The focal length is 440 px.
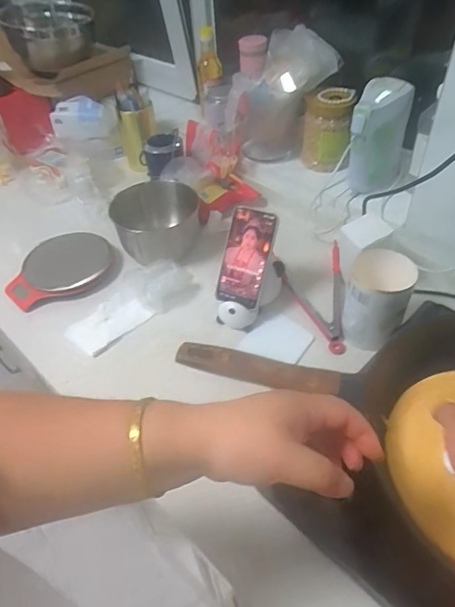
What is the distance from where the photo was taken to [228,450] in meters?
0.293

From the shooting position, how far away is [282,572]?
0.497 metres

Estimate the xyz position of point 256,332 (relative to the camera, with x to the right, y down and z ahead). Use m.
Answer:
(0.048, 0.047, 0.731)

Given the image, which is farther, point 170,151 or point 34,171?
point 34,171

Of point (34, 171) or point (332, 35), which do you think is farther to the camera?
point (34, 171)

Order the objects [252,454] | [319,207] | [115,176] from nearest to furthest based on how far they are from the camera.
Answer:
[252,454] → [319,207] → [115,176]

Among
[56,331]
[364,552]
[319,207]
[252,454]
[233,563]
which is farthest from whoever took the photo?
[319,207]

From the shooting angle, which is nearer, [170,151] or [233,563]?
[233,563]

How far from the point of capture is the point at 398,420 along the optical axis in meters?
0.521

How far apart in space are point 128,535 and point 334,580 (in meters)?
0.946

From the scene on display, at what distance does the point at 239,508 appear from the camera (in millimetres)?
542

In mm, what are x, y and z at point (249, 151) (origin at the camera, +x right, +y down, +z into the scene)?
(52, -355, 1035)

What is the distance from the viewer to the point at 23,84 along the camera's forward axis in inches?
50.42

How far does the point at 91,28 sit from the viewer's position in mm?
1285

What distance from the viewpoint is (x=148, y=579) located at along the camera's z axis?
3.919ft

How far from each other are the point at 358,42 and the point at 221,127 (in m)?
0.357

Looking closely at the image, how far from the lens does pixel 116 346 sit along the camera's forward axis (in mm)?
738

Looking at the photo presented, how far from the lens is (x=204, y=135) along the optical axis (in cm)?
105.2

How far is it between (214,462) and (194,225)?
590 mm

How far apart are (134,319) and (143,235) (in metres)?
0.151

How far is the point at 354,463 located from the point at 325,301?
0.507 m

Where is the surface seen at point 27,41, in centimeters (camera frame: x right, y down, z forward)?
(-52.4, -68.7, 116.5)

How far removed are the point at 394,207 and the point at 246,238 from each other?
14.09 inches
